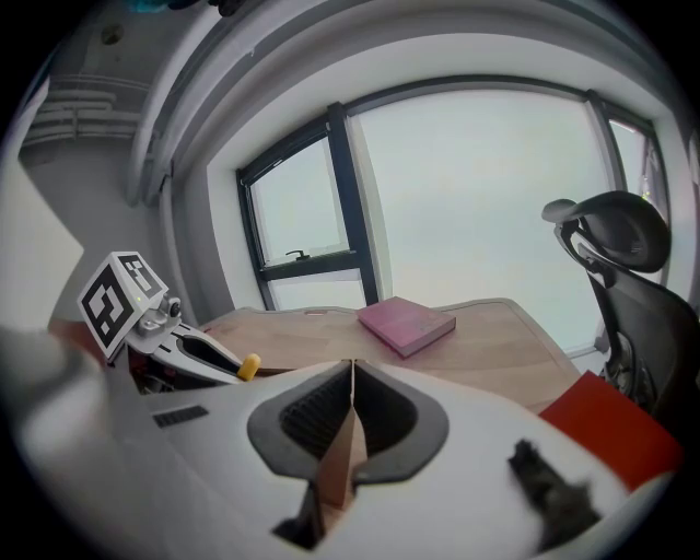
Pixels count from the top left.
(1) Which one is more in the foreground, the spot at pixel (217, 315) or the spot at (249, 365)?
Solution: The spot at (249, 365).
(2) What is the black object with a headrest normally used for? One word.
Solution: Sitting
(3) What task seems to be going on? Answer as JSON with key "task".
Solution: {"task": "handling objects at a table with two grippers"}
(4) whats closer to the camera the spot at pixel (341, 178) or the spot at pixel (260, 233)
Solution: The spot at pixel (341, 178).
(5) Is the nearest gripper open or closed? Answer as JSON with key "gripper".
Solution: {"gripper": "closed"}
